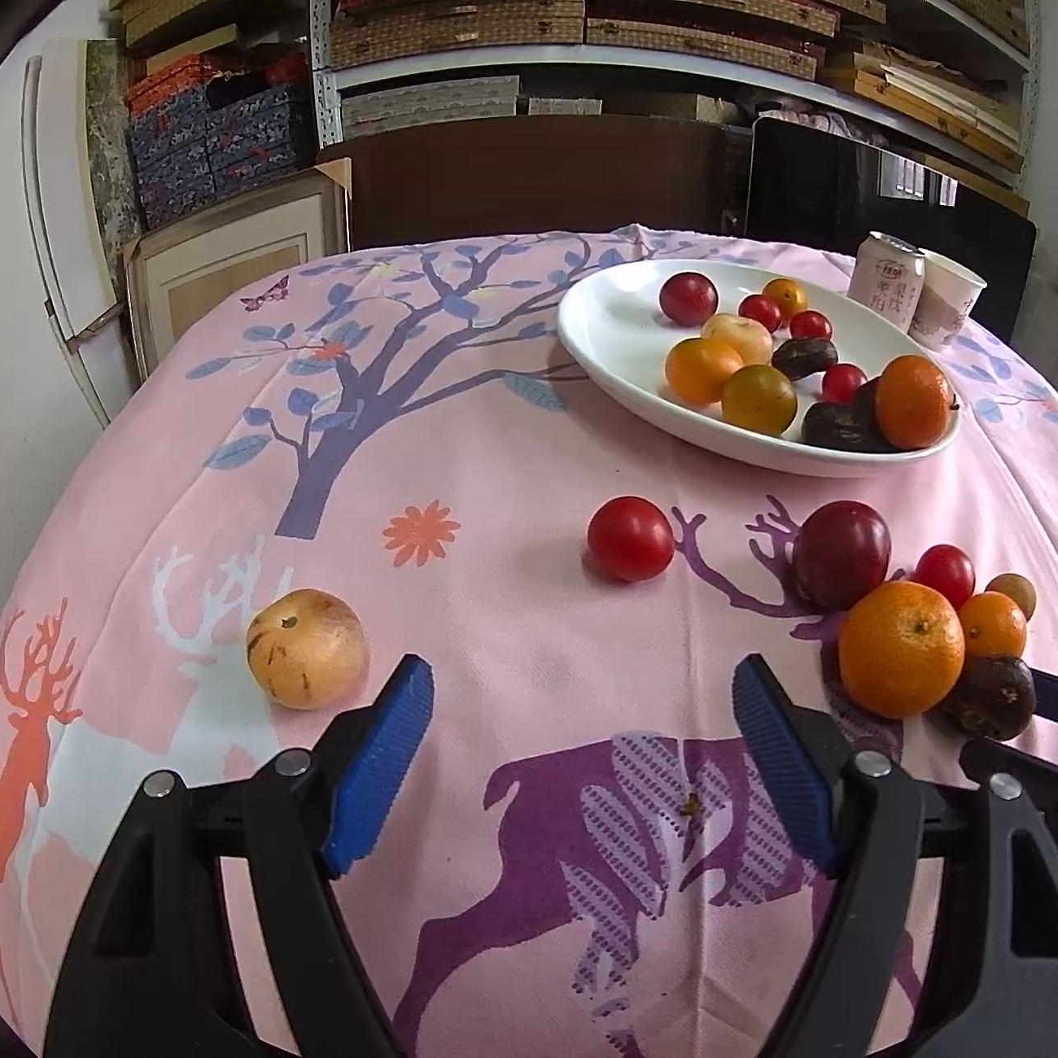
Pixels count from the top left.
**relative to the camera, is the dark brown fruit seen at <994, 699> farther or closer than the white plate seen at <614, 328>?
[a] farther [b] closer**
[b] closer

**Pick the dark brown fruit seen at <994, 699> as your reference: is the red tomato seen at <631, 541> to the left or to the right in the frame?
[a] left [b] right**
[a] left

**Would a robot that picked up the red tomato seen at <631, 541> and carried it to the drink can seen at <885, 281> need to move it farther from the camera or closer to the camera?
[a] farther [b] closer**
[a] farther

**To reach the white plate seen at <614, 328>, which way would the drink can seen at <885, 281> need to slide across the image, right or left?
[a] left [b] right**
[a] left

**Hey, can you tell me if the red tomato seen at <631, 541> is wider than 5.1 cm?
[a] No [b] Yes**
[a] No

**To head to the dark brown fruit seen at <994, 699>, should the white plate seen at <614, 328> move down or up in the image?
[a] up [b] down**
[b] down

